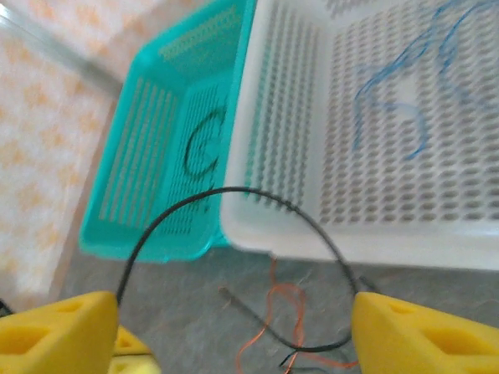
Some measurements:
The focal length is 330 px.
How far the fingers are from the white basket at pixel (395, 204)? approx 250 mm
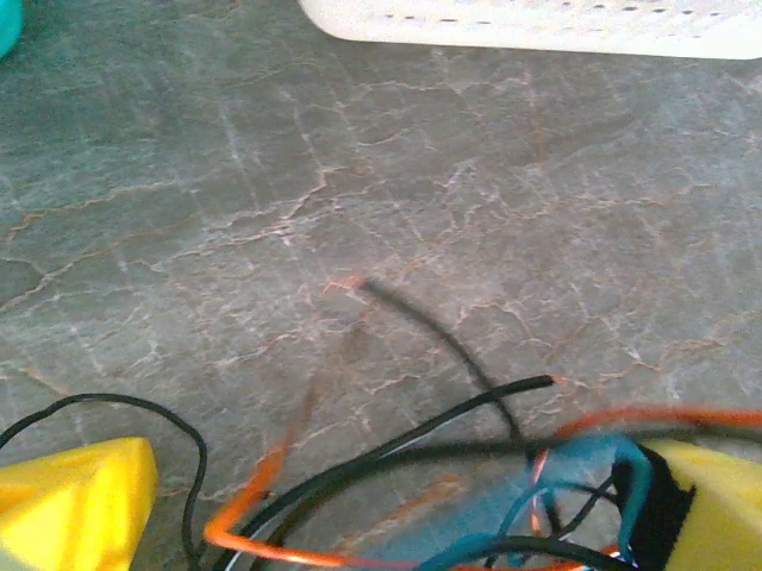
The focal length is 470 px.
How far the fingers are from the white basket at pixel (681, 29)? approx 165 mm
